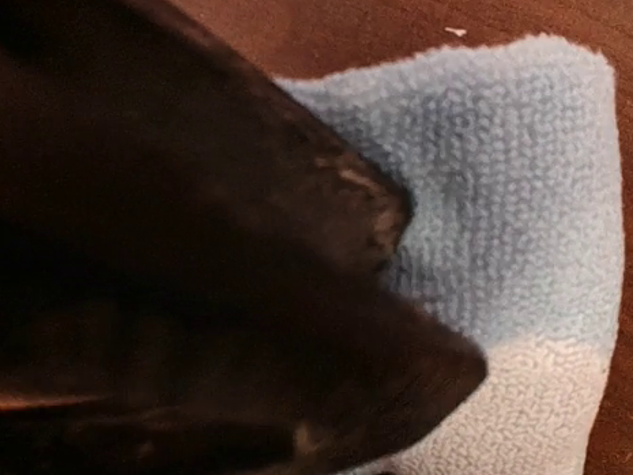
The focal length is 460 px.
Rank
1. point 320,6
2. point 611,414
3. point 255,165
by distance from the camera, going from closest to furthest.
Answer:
point 255,165 < point 611,414 < point 320,6

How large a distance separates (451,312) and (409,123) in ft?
0.087

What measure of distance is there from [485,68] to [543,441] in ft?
0.189

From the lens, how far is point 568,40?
0.098 m

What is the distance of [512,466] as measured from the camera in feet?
0.217

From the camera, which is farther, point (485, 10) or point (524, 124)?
point (485, 10)

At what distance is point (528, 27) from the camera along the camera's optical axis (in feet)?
0.336

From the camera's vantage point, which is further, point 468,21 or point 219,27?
point 219,27

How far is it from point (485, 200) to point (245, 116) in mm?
33

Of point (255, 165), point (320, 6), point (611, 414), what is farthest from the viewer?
point (320, 6)

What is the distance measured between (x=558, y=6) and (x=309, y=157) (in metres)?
0.097

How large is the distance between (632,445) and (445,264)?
0.082m

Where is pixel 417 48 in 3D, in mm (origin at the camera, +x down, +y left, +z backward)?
(-51, -28, -116)

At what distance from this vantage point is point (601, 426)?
0.092 metres

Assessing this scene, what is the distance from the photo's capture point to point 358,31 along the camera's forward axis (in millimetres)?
123

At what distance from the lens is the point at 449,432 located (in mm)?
68

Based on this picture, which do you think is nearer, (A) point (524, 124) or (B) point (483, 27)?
(A) point (524, 124)

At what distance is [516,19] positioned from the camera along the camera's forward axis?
0.340 feet

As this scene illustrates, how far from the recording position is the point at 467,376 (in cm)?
6.4

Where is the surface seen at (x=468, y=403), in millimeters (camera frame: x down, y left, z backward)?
(26, -24, -67)

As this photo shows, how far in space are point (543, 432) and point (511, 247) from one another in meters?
0.032

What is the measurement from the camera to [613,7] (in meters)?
0.092

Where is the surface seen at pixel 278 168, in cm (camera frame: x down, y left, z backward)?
(-0.7, 0.4, -4.6)
